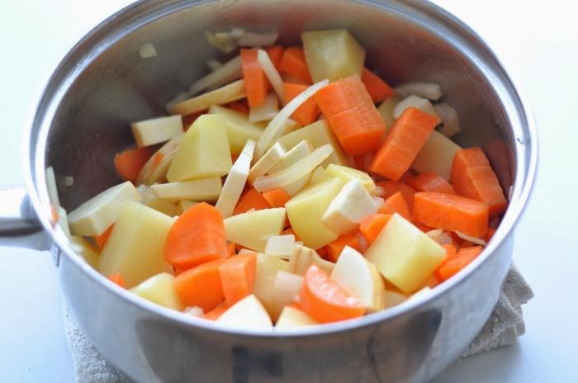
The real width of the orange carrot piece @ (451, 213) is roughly 0.5 in.
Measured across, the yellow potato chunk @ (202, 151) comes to 0.9 in.
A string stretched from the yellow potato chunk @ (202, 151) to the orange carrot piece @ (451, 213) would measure 4.0 in.
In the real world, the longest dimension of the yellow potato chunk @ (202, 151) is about 1.3 in.
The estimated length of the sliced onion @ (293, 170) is 1.3 in.
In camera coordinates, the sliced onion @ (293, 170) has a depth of 18.3 in.
